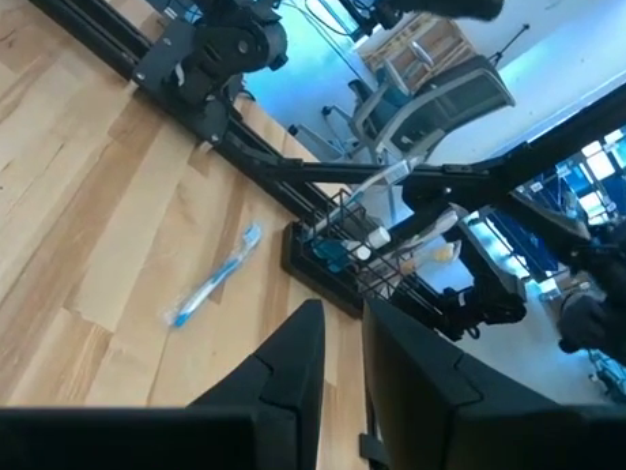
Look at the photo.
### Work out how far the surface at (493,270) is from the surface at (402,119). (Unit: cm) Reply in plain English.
The surface at (493,270) and the surface at (402,119) are 174.1 cm apart.

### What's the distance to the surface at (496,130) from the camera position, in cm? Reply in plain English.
Looking through the camera, the surface at (496,130) is about 413.6 cm away.

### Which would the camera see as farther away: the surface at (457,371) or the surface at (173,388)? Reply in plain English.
Out of the surface at (457,371) and the surface at (173,388), the one further from the camera is the surface at (173,388).

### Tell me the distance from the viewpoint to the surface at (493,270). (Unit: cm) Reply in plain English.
The surface at (493,270) lies at roughly 74.5 cm from the camera.

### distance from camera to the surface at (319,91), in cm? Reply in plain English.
From the look of it, the surface at (319,91) is 330.4 cm from the camera.

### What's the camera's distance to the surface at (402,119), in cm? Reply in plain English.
The estimated depth of the surface at (402,119) from the camera is 234.3 cm.

